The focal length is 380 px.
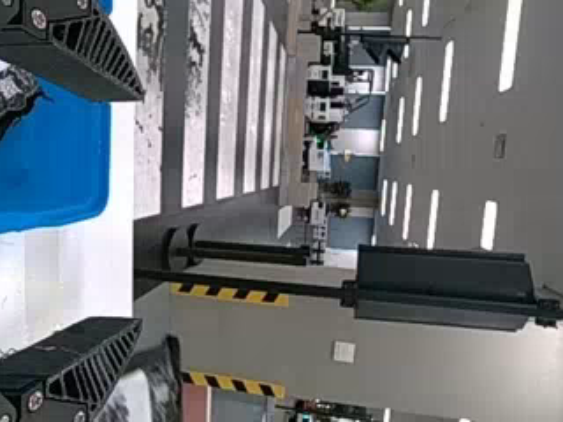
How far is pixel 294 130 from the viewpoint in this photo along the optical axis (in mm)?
7327

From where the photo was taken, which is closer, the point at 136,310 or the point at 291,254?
the point at 136,310

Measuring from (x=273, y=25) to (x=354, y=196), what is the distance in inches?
266.94

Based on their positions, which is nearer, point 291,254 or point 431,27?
point 291,254

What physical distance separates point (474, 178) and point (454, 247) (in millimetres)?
974

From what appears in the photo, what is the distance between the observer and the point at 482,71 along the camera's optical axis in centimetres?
475.7

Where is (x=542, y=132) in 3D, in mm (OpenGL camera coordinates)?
(2221, 668, -3204)

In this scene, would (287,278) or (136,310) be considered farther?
(287,278)

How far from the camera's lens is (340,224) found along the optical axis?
1139.6cm

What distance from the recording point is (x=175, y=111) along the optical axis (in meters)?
2.418

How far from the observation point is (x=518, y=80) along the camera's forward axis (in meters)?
3.752

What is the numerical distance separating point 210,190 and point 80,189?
2848 mm

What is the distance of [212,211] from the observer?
10.766ft

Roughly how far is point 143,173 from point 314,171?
25.495 feet

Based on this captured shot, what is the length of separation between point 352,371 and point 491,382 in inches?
32.74

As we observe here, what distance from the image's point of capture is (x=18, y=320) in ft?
1.262

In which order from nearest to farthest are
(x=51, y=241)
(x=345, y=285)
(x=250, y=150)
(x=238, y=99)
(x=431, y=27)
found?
(x=51, y=241), (x=345, y=285), (x=238, y=99), (x=250, y=150), (x=431, y=27)

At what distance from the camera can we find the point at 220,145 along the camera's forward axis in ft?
11.037

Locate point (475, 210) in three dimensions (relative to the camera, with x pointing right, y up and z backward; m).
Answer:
(2.328, 0.011, -4.540)

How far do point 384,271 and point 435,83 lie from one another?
21.333 feet

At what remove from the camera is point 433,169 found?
6706mm

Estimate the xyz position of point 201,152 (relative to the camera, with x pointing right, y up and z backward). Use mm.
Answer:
(-617, 456, -2937)

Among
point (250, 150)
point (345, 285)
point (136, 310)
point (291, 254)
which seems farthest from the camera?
point (250, 150)
